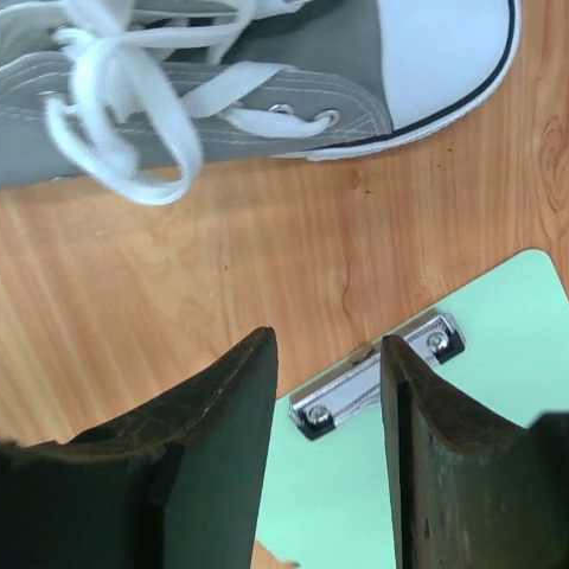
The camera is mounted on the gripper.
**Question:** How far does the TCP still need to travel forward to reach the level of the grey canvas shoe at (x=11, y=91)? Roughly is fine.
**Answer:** 4 cm more.

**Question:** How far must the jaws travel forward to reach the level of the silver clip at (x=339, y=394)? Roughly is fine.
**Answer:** 4 cm in the pointing direction.

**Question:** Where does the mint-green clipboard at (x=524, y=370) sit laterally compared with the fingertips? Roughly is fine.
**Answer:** 11 cm to the right.

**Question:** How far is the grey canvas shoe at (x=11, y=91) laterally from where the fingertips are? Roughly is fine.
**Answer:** From here, 8 cm to the left.

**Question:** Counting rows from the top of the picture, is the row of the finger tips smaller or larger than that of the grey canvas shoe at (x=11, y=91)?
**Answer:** The row number is larger for the finger tips.

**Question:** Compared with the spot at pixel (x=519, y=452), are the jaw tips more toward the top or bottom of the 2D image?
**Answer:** The jaw tips are closer to the top edge than the spot at pixel (x=519, y=452).

